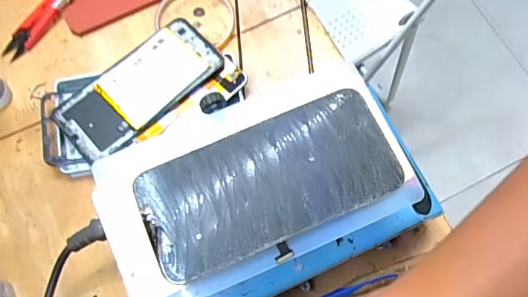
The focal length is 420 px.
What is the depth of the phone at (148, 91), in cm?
40.5
